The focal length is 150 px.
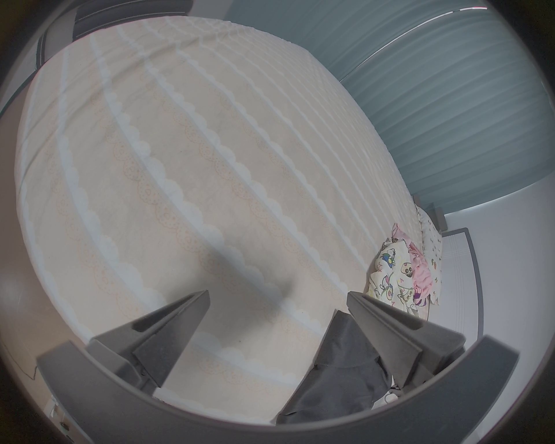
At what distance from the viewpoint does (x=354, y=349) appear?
16.0 centimetres

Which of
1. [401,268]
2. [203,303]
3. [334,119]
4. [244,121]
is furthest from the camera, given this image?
[334,119]

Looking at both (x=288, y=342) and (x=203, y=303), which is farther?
(x=288, y=342)

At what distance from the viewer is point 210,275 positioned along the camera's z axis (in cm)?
12.2

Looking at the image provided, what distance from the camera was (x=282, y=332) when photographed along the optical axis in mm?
144

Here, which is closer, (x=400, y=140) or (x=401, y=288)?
(x=401, y=288)

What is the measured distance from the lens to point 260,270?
0.491ft

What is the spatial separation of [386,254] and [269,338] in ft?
0.994

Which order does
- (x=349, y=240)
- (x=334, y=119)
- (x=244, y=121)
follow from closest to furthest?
(x=244, y=121), (x=349, y=240), (x=334, y=119)

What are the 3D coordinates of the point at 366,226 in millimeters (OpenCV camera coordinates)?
(205, 10, 310)

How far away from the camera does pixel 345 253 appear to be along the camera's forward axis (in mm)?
240

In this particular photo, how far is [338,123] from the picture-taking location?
1.280 feet

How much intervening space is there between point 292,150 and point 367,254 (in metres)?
0.254

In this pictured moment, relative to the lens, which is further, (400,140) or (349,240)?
(400,140)

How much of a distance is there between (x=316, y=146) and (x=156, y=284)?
0.319m

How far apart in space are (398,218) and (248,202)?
619 mm

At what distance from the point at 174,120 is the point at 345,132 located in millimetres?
460

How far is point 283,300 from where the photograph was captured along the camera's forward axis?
0.507 ft

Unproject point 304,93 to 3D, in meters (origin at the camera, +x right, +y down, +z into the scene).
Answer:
(0.077, -0.348, 0.326)

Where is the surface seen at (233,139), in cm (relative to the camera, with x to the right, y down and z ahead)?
(-5.3, -10.3, 16.9)

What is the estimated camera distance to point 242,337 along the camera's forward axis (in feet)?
0.394

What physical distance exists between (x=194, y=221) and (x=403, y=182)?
1273 millimetres

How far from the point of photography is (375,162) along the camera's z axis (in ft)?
1.667
